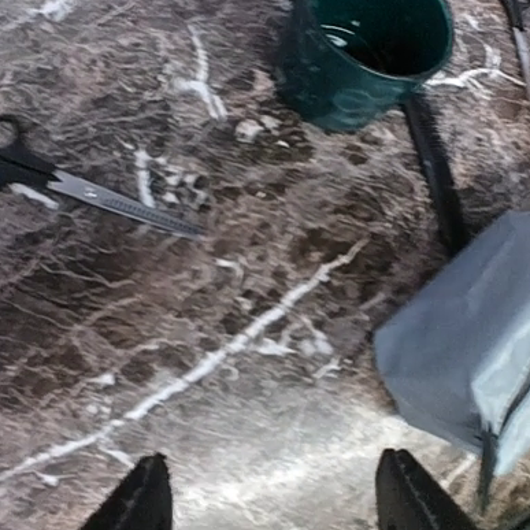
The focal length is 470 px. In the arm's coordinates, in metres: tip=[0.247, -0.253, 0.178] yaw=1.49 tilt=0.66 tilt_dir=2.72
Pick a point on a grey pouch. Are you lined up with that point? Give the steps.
Grey pouch: at (490, 348)
Spot straight below the gripper: (201, 381)
Gap right in the image ≈ 0.119 m
Gap up in the image ≈ 0.017 m
Image right, in the arm's axes = (cos(yaw), sin(yaw)) = (cos(1.49), sin(1.49)) = (0.081, 0.997)
Image up, in the arm's axes = (-sin(yaw), cos(yaw)) = (-0.997, 0.081)
Move = gap right × image right + gap up × image up = 0.119 × (0.081, 0.997) + 0.017 × (-0.997, 0.081) = (-0.007, 0.120) m
New position = tip + move = (0.247, -0.253) + (-0.007, 0.120) = (0.240, -0.133) m
Length of the move = √((-0.007)² + 0.120²) = 0.120 m
Lined up (within 0.02 m)? 0.120 ≥ 0.02, so no
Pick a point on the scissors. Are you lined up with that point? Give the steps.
Scissors: at (4, 162)
Spot straight below the gripper: (201, 381)
Gap right in the image ≈ -0.119 m
Gap up in the image ≈ 0.124 m
Image right, in the arm's axes = (cos(yaw), sin(yaw)) = (cos(1.49), sin(1.49)) = (0.081, 0.997)
Image up, in the arm's axes = (-sin(yaw), cos(yaw)) = (-0.997, 0.081)
Move = gap right × image right + gap up × image up = -0.119 × (0.081, 0.997) + 0.124 × (-0.997, 0.081) = (-0.133, -0.109) m
New position = tip + move = (0.247, -0.253) + (-0.133, -0.109) = (0.114, -0.362) m
Length of the move = √((-0.133)² + (-0.109)²) = 0.172 m
Lined up (within 0.02 m)? 0.172 ≥ 0.02, so no
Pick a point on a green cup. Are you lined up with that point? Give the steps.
Green cup: at (369, 32)
Spot straight below the gripper: (201, 381)
Gap right in the image ≈ 0.106 m
Gap up in the image ≈ 0.218 m
Image right, in the arm's axes = (cos(yaw), sin(yaw)) = (cos(1.49), sin(1.49)) = (0.081, 0.997)
Image up, in the arm's axes = (-sin(yaw), cos(yaw)) = (-0.997, 0.081)
Move = gap right × image right + gap up × image up = 0.106 × (0.081, 0.997) + 0.218 × (-0.997, 0.081) = (-0.209, 0.123) m
New position = tip + move = (0.247, -0.253) + (-0.209, 0.123) = (0.038, -0.130) m
Length of the move = √((-0.209)² + 0.123²) = 0.243 m
Lined up (within 0.02 m)? 0.243 ≥ 0.02, so no
